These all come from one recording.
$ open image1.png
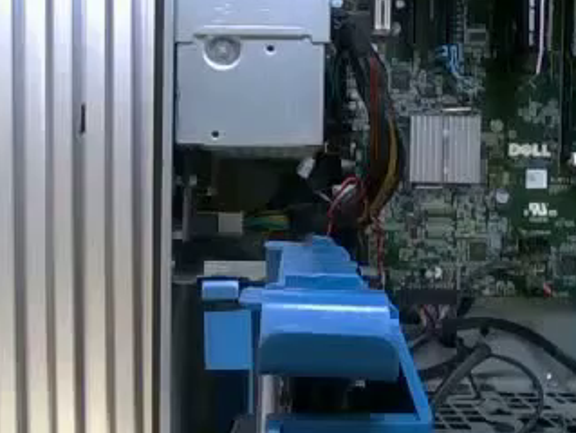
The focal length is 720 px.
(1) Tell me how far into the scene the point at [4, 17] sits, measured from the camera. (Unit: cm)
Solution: It's about 45.5 centimetres away.
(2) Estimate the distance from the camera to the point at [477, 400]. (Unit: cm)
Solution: 43.0 centimetres from the camera.
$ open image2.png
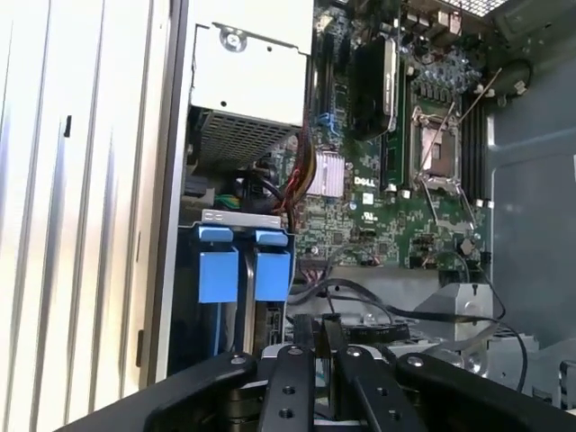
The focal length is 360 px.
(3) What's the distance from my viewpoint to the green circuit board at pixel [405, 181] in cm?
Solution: Its depth is about 39.5 centimetres.
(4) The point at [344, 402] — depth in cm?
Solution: The depth is 9.6 centimetres.
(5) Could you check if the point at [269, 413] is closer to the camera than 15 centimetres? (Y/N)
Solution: Y
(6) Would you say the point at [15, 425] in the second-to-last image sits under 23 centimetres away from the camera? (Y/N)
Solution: N
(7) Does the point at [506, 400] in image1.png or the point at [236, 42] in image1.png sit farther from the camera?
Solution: The point at [506, 400] in image1.png is more distant.
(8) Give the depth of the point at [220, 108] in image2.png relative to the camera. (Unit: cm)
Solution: It's about 18.2 centimetres away.
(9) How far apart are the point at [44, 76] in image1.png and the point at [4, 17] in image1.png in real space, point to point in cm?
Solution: About 4.5 centimetres, straight-line.
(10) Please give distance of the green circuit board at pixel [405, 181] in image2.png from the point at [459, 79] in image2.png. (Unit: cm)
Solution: It comes to 16.8 centimetres.
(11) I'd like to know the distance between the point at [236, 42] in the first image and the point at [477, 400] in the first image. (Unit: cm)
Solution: It comes to 26.1 centimetres.
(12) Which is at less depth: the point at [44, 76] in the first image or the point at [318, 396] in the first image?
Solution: Closer: the point at [318, 396] in the first image
